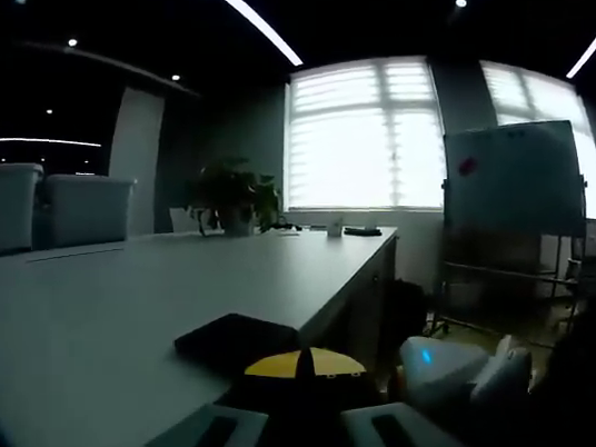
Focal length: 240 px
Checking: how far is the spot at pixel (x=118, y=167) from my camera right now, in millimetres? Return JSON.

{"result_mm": 2183}

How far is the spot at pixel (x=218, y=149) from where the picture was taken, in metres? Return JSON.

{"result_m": 2.535}

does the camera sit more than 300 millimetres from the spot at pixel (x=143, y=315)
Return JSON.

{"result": false}

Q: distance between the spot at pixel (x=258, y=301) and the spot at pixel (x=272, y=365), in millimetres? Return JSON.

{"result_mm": 98}

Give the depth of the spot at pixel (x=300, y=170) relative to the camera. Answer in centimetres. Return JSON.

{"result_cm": 221.4}

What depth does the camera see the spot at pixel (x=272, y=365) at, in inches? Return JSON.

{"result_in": 3.3}

